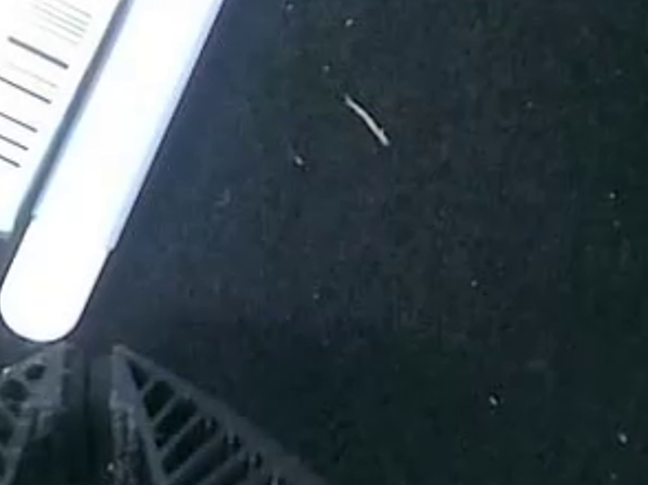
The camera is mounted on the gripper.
Input: What depth would a depth sensor at the camera report for the surface at (307, 5)? (Unit: centimeters)
Output: About 14.8 centimeters.
Input: Which is nearer in depth, the surface at (444, 236) or the surface at (62, 31)?
Output: The surface at (62, 31).
Input: Quick sanity check: the surface at (272, 100) more than 18 centimeters out from the camera?
Output: No.
Input: What's the depth of the surface at (362, 236) in this frame? (Unit: centimeters)
Output: About 14.6 centimeters.
Input: Quick check: how far is the surface at (298, 34) from the surface at (362, 236)? (Unit: centimeters)
Output: About 3.1 centimeters.
Input: Not the pixel distance, the real one: how far is the surface at (307, 5) from the surface at (444, 236)? (Unit: centimeters)
Output: About 3.9 centimeters.
Input: So how far away from us is the surface at (84, 347) in this picture? (Unit: centimeters)
Output: About 13.7 centimeters.
